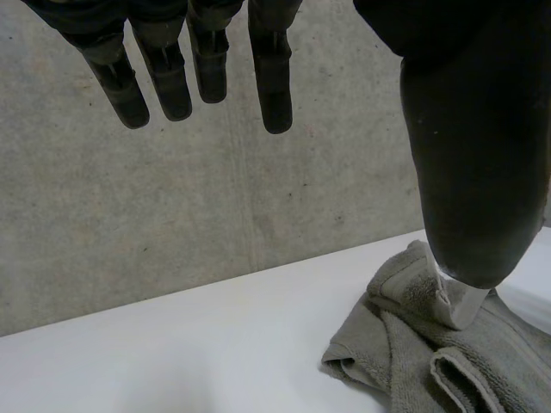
Please determine how far apart the point at (366, 252) and the point at (438, 309) are. Answer in a sentence. -> The real-world distance between the point at (366, 252) and the point at (438, 309) is approximately 40.7 cm.
Please report the distance between the lens and the point at (245, 299). Answer in a sentence. -> The camera's distance to the point at (245, 299) comes out to 61.8 cm.
what is the distance from camera to the point at (367, 124) minus the distance to the point at (438, 309)
Answer in a sentence. -> The depth of the point at (367, 124) exceeds that of the point at (438, 309) by 40.7 cm.
Is the point at (300, 57) out past 110 cm from the camera? True or false? -> False
